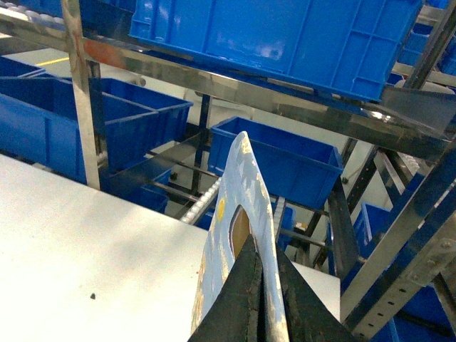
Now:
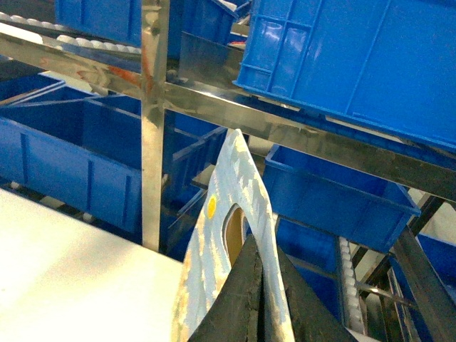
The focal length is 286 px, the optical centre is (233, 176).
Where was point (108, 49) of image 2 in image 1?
[55, 22]
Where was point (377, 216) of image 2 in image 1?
[308, 176]
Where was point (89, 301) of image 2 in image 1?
[34, 220]
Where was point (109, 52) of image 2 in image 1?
[54, 22]
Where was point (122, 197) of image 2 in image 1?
[73, 149]
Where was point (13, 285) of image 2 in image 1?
out of view
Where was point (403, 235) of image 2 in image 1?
[338, 196]
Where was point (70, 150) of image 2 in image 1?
[30, 109]
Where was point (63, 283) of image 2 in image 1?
[14, 208]
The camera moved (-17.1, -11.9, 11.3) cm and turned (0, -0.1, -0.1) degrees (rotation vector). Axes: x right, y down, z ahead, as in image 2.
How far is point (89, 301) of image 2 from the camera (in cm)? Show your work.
Same point in image 1: (34, 220)
Lens distortion: small
With the camera's turn undone = (34, 220) rotated by (0, 0.1, 0.1) degrees = (35, 220)
Shift in y = 220 − 301 = -81 px
Pixels from centre = 220 − 176 = 44 px
Depth = (focal length × move down − pixels from centre × move ahead) / shift = (286 × (-11.9) − 44 × 11.3) / (-81) = (-3403.4 − 497.2) / (-81) = -3900.6 / (-81) = 48.2 cm
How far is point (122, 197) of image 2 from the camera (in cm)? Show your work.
Same point in image 1: (73, 149)
Lens distortion: small
With the camera's turn undone = (73, 149) rotated by (0, 0.1, 0.1) degrees = (74, 149)
Shift in x = 74 − 122 = -48 px
Pixels from centre = 74 − 233 = -159 px
Depth = (focal length × move right − pixels from centre × move ahead) / shift = (286 × (-17.1) − (-159) × 11.3) / (-48) = (-4890.6 − (-1796.7)) / (-48) = -3093.9 / (-48) = 64.5 cm
